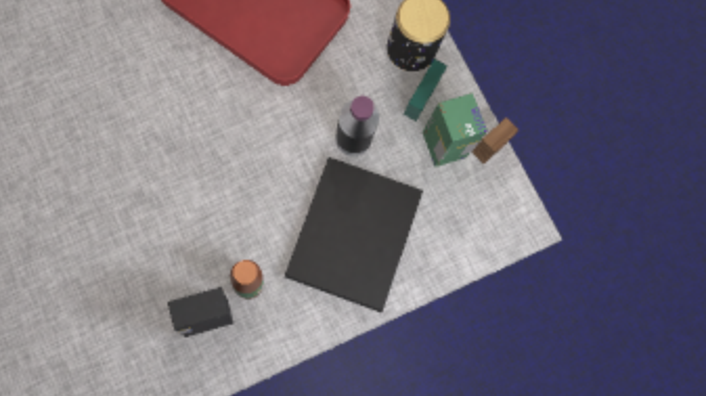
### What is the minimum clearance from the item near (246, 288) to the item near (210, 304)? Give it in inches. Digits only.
0.5

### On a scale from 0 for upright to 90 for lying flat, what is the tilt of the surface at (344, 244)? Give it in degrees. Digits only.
90

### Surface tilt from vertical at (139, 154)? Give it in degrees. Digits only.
90

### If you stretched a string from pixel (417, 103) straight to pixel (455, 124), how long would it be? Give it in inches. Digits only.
4.0

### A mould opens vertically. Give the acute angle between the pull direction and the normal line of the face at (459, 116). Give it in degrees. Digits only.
0

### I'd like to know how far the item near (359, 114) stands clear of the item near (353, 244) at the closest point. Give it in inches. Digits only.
0.7

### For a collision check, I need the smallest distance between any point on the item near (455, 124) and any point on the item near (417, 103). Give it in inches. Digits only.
0.7

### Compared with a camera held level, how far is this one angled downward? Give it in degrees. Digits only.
75

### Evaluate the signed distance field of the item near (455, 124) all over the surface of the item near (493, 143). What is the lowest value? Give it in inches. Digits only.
0.4

